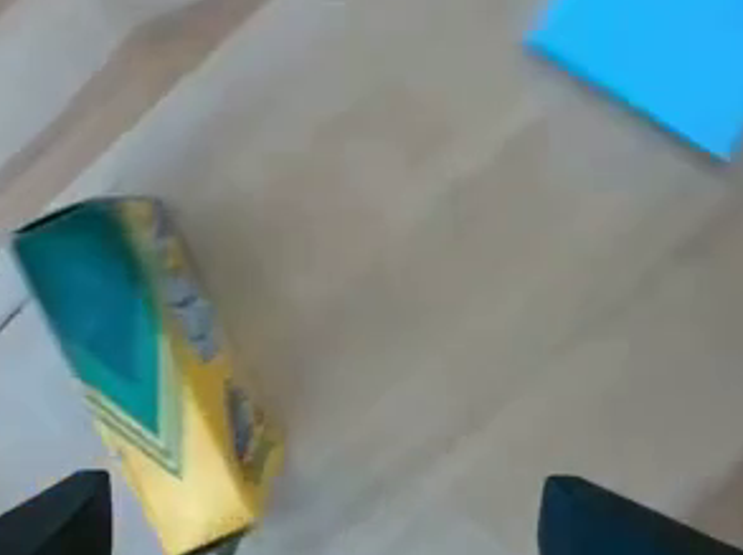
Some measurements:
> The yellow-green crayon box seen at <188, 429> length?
9.8 cm.
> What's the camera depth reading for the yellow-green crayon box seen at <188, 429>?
22.4 cm.
